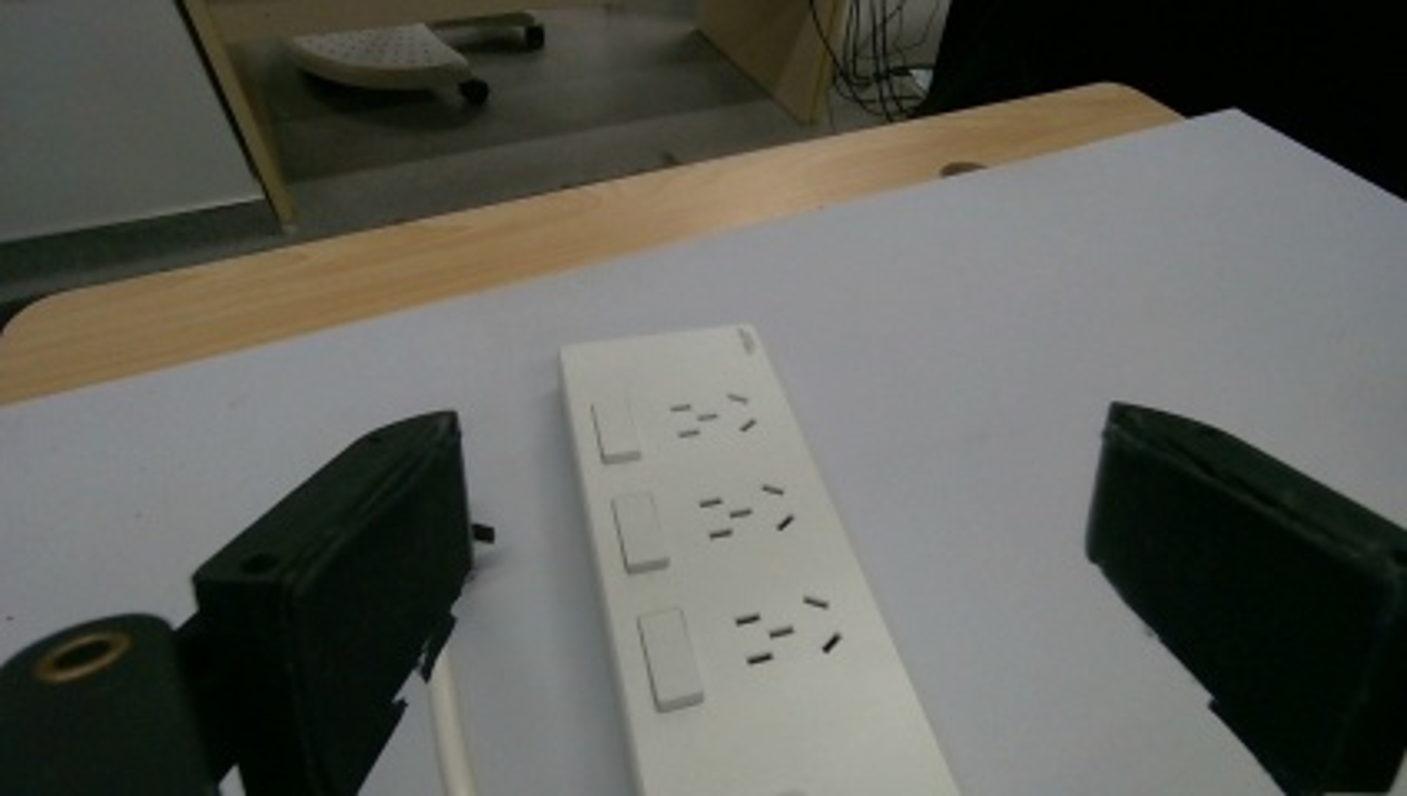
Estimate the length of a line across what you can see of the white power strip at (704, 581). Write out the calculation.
Real size ≈ 8.3 cm
Edge pixels: (605, 601), (850, 554)
Apparent size = √((850 − 605)² + (601 − 554)²) = 249 px
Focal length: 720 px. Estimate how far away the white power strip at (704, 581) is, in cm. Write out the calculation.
Depth = focal length × real size ÷ apparent size = 720 × 8.3 ÷ 249 = 24.0 cm
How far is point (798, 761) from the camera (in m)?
0.199
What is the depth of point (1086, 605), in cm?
26.6
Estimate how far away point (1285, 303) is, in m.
0.402
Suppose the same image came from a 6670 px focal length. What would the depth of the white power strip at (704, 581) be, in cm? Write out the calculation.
Depth = focal length × real size ÷ apparent size = 6670 × 8.3 ÷ 249 = 222.3 cm
